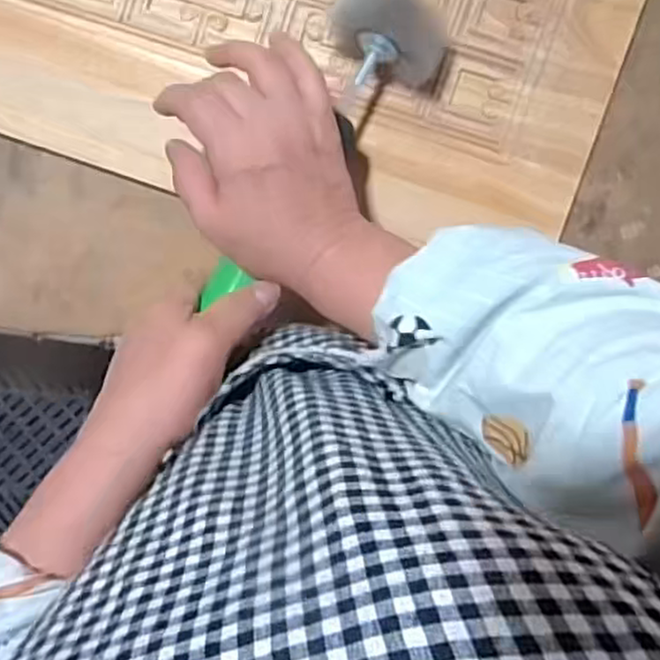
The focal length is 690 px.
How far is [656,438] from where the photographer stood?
0.813 ft

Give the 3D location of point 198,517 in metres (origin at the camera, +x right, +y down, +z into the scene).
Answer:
(-0.050, 0.068, 0.269)

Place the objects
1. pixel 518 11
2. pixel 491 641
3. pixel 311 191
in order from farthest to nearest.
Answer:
pixel 518 11
pixel 311 191
pixel 491 641

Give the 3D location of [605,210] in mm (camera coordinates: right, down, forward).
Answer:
(195, -88, 500)

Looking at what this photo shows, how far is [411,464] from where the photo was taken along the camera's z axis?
0.254m

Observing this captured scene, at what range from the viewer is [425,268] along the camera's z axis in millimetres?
326

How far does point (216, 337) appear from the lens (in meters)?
0.373

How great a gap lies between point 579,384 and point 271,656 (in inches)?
5.89

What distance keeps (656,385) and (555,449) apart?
4.2 centimetres

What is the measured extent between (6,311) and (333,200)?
0.293 m

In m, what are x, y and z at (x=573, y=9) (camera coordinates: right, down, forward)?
(0.167, -0.221, 0.459)

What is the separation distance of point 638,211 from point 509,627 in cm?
39.8

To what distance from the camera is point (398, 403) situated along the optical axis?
334mm

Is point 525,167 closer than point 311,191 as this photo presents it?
No

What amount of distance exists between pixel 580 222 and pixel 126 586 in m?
0.392

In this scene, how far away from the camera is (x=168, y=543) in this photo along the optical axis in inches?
10.28

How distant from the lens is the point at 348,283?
0.372 m

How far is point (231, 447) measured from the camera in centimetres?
32.0

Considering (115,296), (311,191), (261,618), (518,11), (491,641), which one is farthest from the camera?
(115,296)

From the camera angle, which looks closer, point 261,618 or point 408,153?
point 261,618

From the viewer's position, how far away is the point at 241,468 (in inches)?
11.74

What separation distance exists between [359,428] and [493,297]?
0.082m

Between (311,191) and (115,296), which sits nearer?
(311,191)
